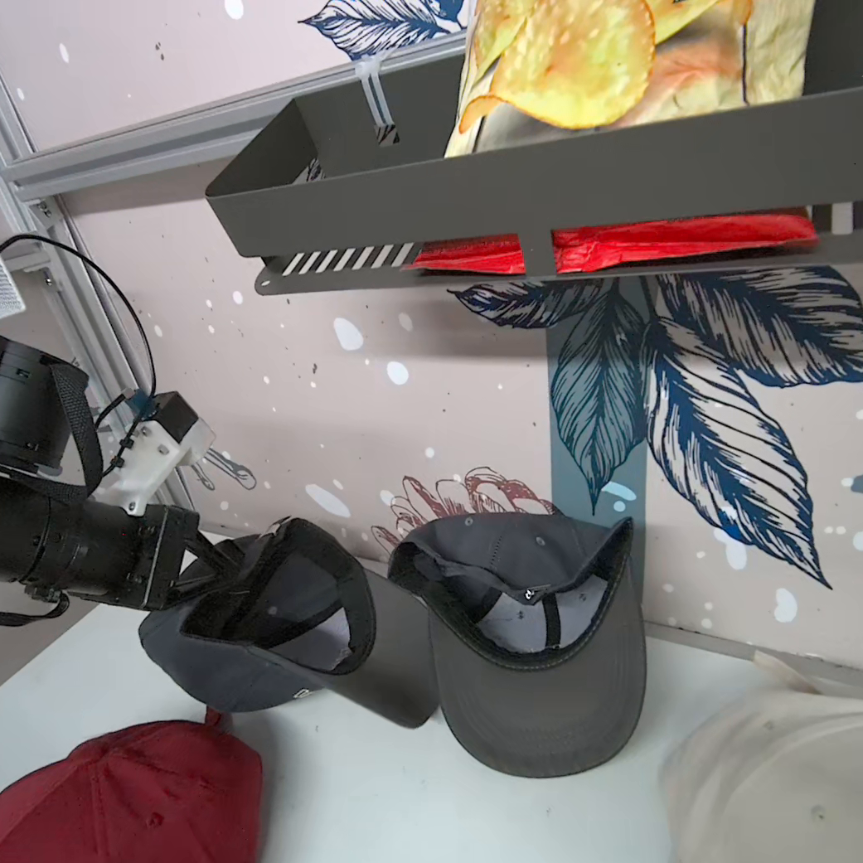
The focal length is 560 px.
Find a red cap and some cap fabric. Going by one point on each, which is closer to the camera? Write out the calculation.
Red cap: pixel (93, 855), depth ≈ 31.6 cm
Cap fabric: pixel (524, 585), depth ≈ 48.9 cm
Comparison: 31.6 < 48.9
Answer: red cap
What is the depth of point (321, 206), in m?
0.293
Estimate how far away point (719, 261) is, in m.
0.241
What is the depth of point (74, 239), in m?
0.632
